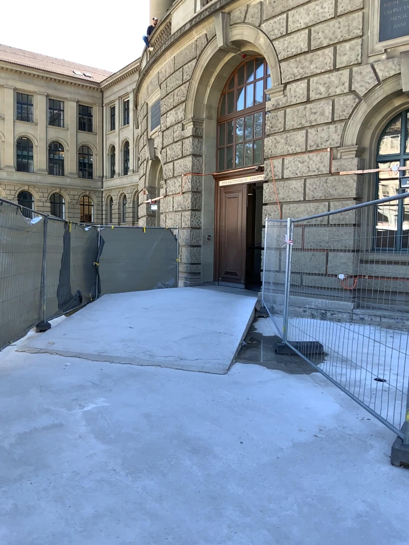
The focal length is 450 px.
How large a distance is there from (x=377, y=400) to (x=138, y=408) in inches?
81.6

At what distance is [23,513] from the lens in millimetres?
2467

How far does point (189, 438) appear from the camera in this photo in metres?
3.46

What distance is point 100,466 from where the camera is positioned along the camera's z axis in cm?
299

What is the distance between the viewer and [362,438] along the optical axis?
359 cm

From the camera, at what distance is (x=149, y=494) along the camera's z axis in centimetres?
267

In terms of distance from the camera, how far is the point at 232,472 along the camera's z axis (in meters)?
2.95

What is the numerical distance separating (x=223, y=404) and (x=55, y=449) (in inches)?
63.4

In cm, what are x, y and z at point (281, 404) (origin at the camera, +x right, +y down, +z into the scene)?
(72, 126, 429)

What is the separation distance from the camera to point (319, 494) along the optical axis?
9.03 feet

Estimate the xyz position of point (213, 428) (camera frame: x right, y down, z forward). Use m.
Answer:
(0.06, 1.28, 3.68)

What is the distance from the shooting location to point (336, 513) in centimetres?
257

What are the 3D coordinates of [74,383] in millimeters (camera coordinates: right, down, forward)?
(-1362, 1170, 4723)

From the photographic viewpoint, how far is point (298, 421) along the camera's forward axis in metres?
3.88
